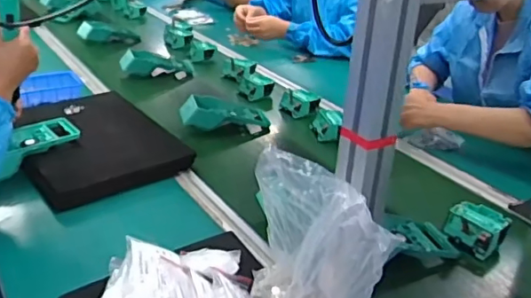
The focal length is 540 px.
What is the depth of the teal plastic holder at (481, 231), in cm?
81.1
